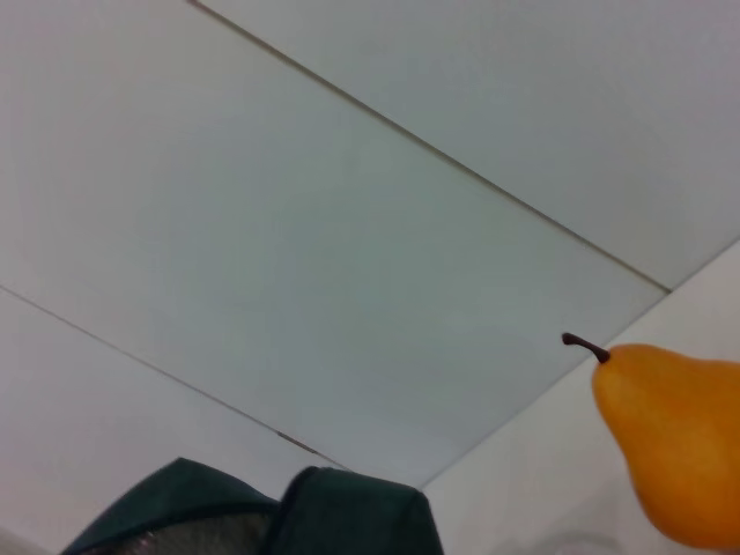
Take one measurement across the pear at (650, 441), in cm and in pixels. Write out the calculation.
Real size ≈ 6.8 cm
Edges: (650, 346), (650, 520)
Apparent size = 520 - 346 = 174 px
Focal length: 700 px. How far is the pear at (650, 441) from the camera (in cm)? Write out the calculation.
Depth = focal length · real size / apparent size = 700 · 6.8 / 174 = 27.4 cm
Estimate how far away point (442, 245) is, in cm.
48.2
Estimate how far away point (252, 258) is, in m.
0.534
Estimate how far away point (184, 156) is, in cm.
48.6
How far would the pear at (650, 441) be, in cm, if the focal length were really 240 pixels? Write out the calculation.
Depth = focal length · real size / apparent size = 240 · 6.8 / 174 = 9.4 cm
